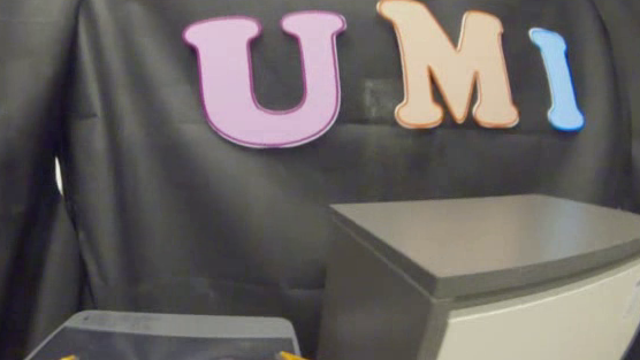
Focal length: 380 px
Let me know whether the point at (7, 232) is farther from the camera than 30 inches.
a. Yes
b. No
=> b.
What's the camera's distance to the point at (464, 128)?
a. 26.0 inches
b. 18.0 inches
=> a.
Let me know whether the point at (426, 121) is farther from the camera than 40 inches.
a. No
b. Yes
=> a.
